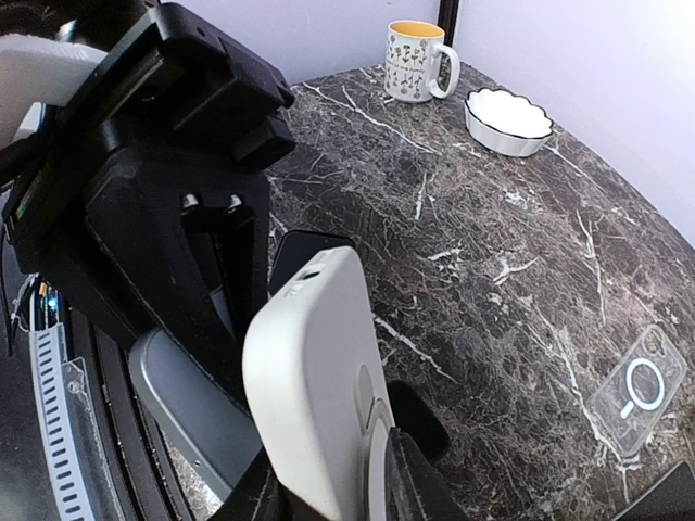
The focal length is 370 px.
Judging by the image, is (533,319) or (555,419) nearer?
(555,419)

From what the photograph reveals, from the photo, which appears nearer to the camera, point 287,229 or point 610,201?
point 287,229

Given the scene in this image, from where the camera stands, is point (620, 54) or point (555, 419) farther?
point (620, 54)

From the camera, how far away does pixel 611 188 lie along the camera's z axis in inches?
17.69

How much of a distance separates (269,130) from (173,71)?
39mm

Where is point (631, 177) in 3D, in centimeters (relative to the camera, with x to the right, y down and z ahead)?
(49.8, -14.2, 48.3)

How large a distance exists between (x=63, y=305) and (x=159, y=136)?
36.8 cm

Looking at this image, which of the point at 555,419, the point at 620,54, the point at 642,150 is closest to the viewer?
the point at 555,419

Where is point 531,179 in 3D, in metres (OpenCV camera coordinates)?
(0.264, -0.111, 0.451)

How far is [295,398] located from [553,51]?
72.2 centimetres

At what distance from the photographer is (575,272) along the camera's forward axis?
36.0 cm

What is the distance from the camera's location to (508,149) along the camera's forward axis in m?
0.47

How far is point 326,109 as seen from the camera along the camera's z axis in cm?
54.3

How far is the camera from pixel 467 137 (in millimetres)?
505

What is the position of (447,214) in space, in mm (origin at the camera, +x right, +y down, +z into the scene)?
(126, -54, 409)

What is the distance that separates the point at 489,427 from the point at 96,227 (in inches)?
11.93

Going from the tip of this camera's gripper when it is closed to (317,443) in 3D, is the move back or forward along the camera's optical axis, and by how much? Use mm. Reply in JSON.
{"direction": "back", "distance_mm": 30}

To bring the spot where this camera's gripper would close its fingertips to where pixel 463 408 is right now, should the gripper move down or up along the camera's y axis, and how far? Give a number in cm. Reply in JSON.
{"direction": "down", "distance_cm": 7.0}

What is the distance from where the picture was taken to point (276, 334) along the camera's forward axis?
0.07m

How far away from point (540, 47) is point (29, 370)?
896mm

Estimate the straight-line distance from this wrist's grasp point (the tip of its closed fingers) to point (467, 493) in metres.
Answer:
0.22

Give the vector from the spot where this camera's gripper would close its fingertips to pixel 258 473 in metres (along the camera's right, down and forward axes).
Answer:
(-0.018, -0.005, -0.022)

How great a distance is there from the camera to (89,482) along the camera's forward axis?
0.23 meters

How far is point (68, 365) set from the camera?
29.1 centimetres

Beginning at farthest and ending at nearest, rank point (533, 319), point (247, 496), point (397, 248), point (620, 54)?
1. point (620, 54)
2. point (397, 248)
3. point (533, 319)
4. point (247, 496)

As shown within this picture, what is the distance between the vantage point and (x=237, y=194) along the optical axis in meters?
0.11

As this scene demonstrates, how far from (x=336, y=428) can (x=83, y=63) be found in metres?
0.10
